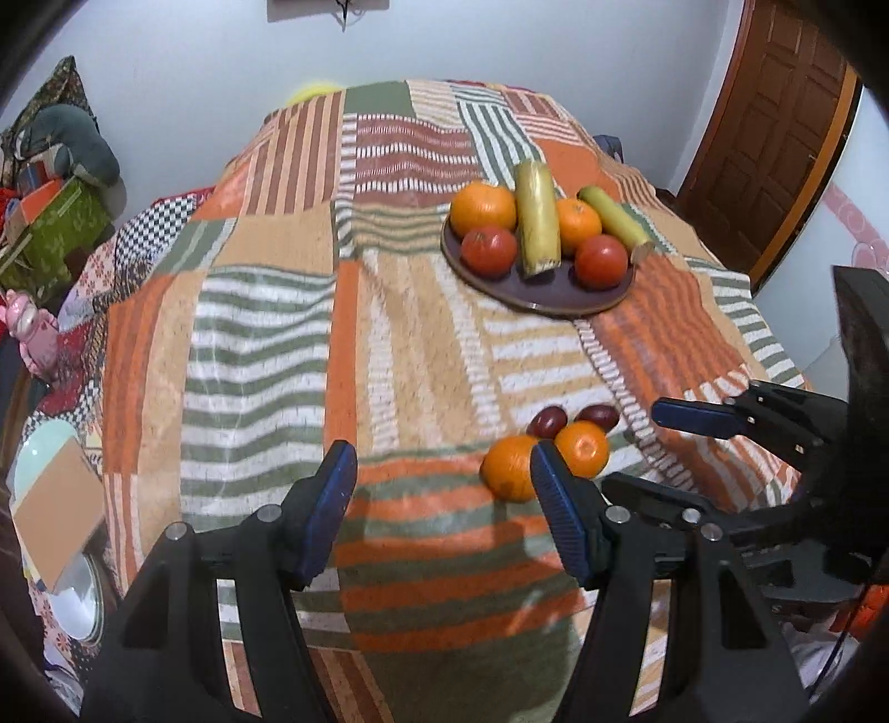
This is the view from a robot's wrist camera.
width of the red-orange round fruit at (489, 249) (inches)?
1.8 in
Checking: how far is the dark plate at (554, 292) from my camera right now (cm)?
28.8 cm
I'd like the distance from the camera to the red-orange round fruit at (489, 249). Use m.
0.264 m
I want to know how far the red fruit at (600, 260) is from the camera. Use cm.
26.3 cm
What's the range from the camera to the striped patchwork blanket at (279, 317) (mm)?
252 mm
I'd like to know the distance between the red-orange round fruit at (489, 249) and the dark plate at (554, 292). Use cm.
7.2 cm
